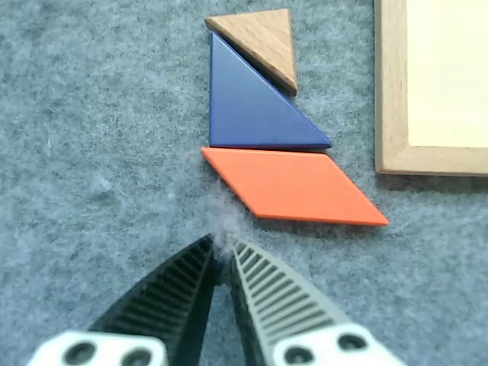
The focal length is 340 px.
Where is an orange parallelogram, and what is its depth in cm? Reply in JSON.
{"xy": [293, 187], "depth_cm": 12.5}
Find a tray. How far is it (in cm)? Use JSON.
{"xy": [391, 84], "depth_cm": 13.0}
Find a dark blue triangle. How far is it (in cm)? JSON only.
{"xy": [248, 107], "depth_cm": 13.0}
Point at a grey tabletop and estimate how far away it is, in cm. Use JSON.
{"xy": [91, 152], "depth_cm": 14.1}
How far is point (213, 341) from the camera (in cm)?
12.8
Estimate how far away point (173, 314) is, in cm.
8.9
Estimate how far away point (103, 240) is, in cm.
13.6
